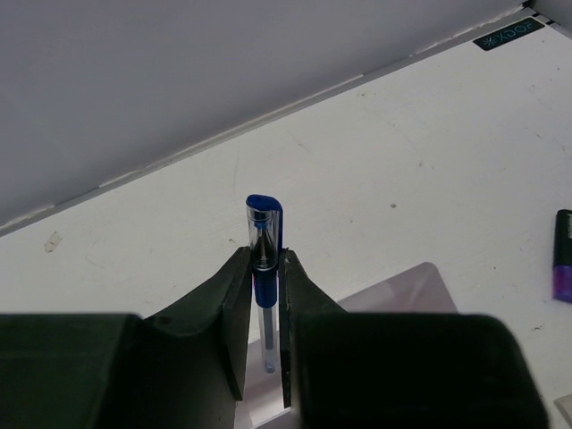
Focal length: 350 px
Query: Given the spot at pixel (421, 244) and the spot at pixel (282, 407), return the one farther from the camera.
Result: spot at pixel (421, 244)
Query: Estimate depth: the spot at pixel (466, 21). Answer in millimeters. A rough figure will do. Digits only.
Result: 577
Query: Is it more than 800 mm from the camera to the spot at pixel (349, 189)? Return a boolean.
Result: false
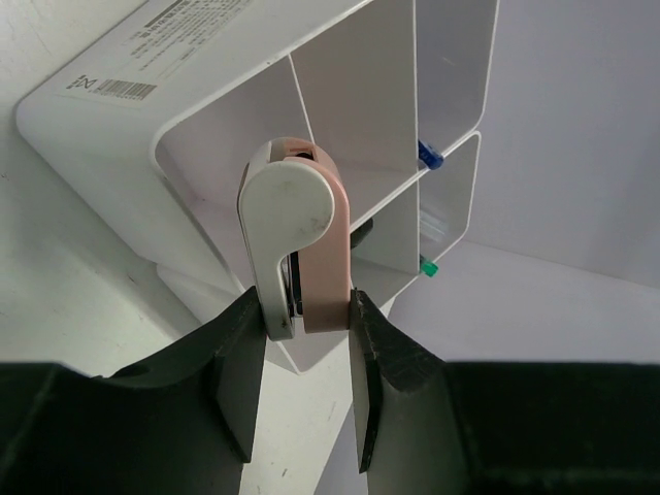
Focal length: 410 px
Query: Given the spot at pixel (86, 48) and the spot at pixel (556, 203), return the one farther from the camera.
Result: spot at pixel (556, 203)
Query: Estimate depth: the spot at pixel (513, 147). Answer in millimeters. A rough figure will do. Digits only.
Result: 648
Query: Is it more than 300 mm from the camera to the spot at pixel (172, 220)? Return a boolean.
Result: false
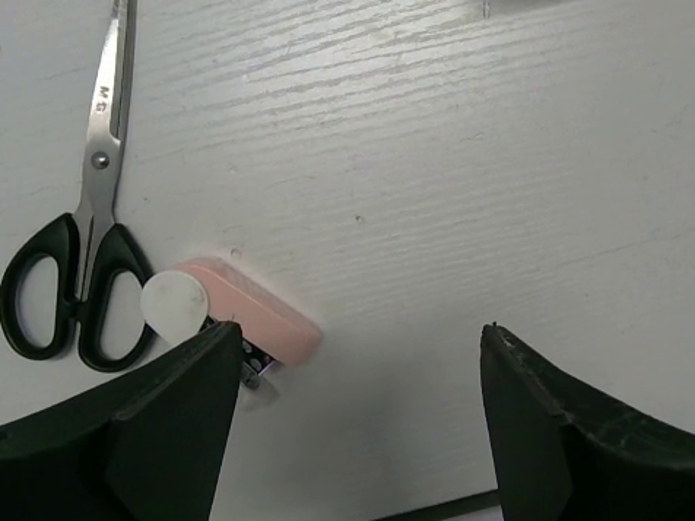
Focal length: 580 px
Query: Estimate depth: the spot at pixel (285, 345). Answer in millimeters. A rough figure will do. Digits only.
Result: 226
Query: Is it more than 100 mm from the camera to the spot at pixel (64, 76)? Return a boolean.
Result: true
